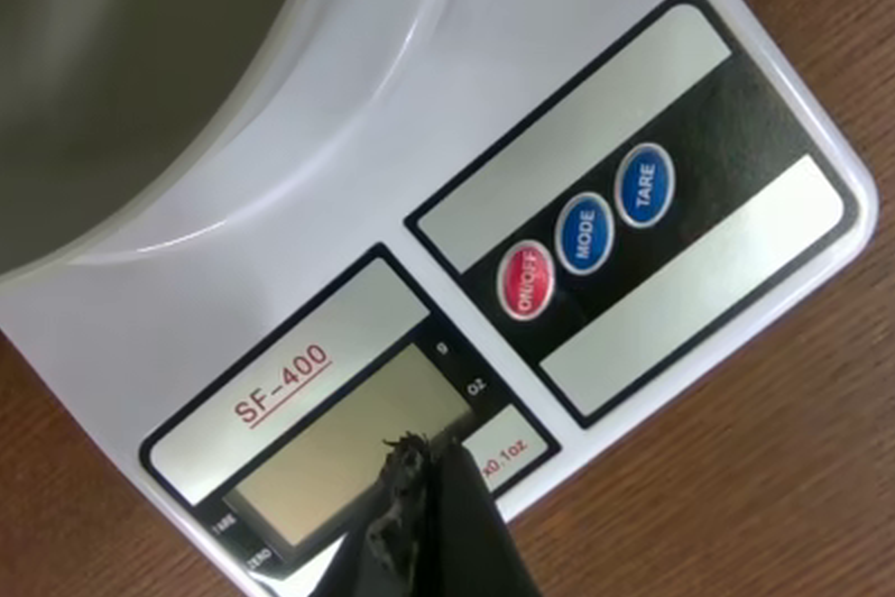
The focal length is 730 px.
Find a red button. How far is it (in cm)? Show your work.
Location: (526, 268)
Edge pixels: (526, 241), (526, 319)
Apparent span = 319 - 241 = 78 px
Physical span ≈ 1.6 cm
Depth = focal length × physical span / apparent span = 730 × 1.6 / 78 = 15.0 cm
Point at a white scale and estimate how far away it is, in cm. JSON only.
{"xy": [537, 191], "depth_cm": 13.8}
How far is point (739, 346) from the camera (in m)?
0.14
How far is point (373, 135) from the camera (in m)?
0.14
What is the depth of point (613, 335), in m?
0.14
